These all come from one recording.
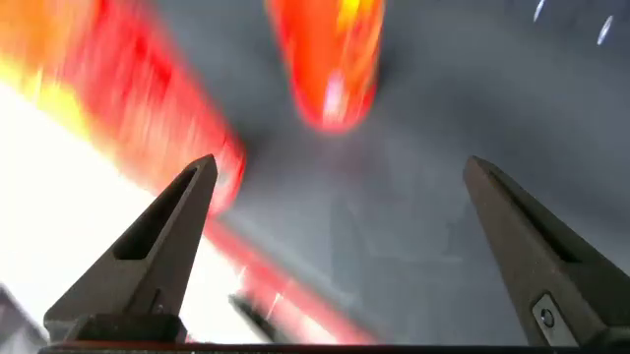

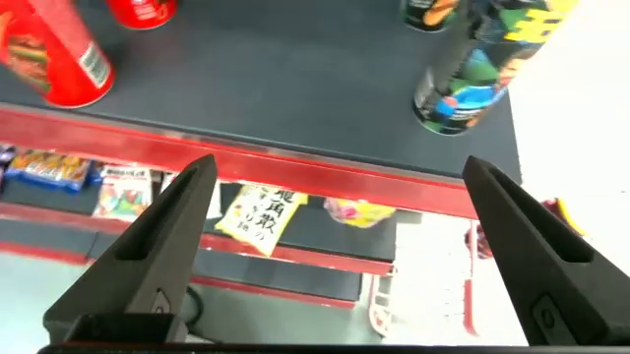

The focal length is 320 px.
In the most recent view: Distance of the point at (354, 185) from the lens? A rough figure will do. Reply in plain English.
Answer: The point at (354, 185) sits 303 mm from the camera.
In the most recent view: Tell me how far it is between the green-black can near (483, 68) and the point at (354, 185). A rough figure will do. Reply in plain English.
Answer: The vector from the green-black can near (483, 68) to the point at (354, 185) has a length of 140 mm.
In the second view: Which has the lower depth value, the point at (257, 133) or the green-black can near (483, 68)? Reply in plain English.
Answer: Of the green-black can near (483, 68) and the point at (257, 133), the one nearer the lens is the green-black can near (483, 68).
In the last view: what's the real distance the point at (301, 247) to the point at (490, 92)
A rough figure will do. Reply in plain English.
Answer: The segment joining the point at (301, 247) and the point at (490, 92) has a length of 507 mm.
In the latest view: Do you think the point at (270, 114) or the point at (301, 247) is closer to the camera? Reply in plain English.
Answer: Between the point at (270, 114) and the point at (301, 247), the one that comes first in depth is the point at (270, 114).
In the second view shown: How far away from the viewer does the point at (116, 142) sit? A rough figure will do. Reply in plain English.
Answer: The point at (116, 142) is at a depth of 303 mm.
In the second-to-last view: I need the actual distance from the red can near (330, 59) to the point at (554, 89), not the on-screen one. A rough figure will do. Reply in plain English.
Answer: The point at (554, 89) lies at a distance from the red can near (330, 59) of about 188 mm.
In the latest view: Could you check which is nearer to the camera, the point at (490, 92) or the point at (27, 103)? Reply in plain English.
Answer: Of the point at (490, 92) and the point at (27, 103), the camera is closer to the point at (490, 92).
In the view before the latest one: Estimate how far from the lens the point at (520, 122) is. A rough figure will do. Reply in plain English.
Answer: From where the picture was taken, the point at (520, 122) is about 242 mm away.
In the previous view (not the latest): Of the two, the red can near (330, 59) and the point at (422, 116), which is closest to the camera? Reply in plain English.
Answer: Of the red can near (330, 59) and the point at (422, 116), nearest the camera position is the red can near (330, 59).
